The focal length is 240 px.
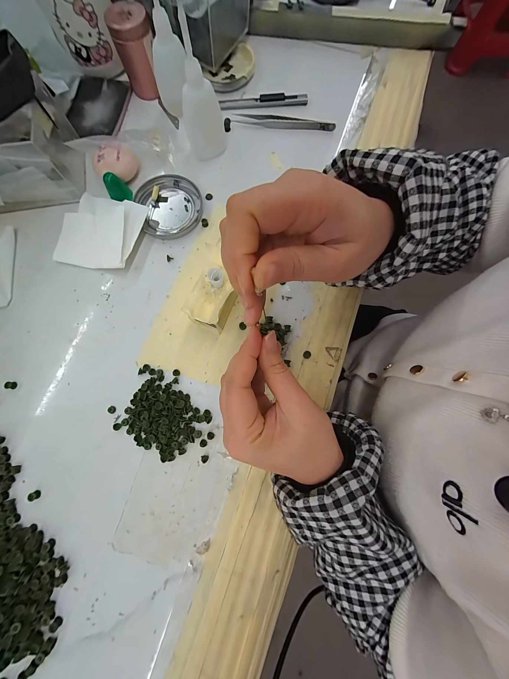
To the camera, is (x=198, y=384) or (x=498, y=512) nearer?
(x=498, y=512)

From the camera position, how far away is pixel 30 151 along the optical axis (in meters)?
0.226

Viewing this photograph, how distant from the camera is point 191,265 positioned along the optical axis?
0.265m

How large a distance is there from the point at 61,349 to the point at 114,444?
11.6cm

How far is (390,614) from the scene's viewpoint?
200mm

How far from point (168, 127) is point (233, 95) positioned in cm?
9.8

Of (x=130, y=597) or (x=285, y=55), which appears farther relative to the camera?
(x=285, y=55)

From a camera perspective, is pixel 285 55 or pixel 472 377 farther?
pixel 285 55

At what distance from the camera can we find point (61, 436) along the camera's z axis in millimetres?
231

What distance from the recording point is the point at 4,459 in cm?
22.5

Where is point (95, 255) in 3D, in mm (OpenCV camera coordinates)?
(-171, -90, 256)

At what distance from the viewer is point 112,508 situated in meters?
0.218

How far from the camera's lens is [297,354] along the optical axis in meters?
0.245

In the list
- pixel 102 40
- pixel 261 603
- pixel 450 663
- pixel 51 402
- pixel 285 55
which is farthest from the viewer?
pixel 285 55

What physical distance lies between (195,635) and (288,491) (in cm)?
15.3

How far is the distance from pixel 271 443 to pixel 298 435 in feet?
0.062

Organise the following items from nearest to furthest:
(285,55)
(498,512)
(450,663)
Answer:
(498,512)
(450,663)
(285,55)

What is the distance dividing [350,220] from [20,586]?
14.69 inches

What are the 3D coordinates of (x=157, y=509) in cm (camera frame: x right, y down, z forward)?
(-9.0, 15.7, 21.9)

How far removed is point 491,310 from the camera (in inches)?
7.38

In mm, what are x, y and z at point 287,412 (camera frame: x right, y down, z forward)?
(23, 50, 163)

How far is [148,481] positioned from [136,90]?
46.9cm

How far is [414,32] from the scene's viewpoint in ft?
1.008
